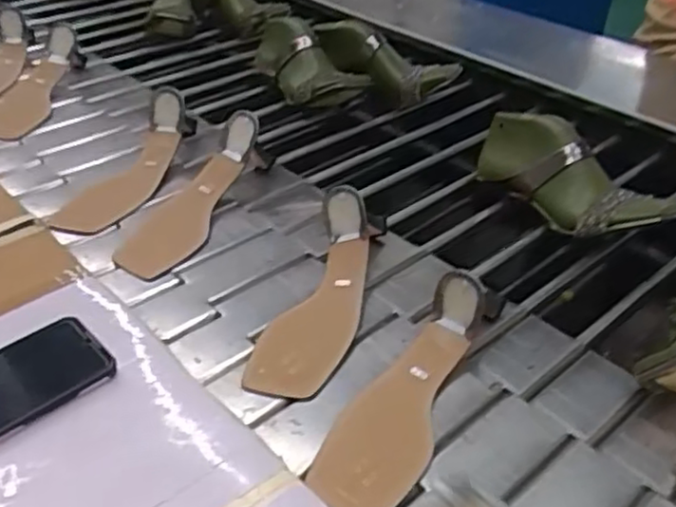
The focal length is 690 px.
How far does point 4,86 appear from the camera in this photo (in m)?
1.037

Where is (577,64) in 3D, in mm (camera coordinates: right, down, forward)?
(426, -337, 1235)

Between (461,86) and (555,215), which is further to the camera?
(461,86)

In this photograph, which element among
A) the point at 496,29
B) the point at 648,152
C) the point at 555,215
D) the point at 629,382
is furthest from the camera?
the point at 496,29

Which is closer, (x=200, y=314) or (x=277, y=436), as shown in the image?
(x=277, y=436)

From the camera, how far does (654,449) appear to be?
0.549 metres

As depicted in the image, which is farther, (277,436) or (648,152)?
(648,152)

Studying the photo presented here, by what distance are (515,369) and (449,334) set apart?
0.065 m

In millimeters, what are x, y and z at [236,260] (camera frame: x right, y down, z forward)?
(-106, 8, 727)

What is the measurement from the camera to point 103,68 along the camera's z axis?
1.071 metres

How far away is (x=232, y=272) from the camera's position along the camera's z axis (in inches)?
27.78

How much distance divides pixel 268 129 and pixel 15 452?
62.5 cm

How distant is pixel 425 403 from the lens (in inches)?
22.17

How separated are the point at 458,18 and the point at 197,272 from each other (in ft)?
2.670

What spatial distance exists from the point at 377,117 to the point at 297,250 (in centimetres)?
34.6

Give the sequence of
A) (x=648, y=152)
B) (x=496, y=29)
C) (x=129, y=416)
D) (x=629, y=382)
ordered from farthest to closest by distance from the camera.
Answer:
1. (x=496, y=29)
2. (x=648, y=152)
3. (x=629, y=382)
4. (x=129, y=416)

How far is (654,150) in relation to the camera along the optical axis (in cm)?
92.7

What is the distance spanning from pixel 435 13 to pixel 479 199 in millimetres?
581

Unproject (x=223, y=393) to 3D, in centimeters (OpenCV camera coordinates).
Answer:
(-9.5, 11.6, 57.2)

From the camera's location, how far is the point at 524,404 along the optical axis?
577 mm

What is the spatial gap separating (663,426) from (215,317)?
400 millimetres

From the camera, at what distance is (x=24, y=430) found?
19.11 inches

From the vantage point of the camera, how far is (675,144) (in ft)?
3.031
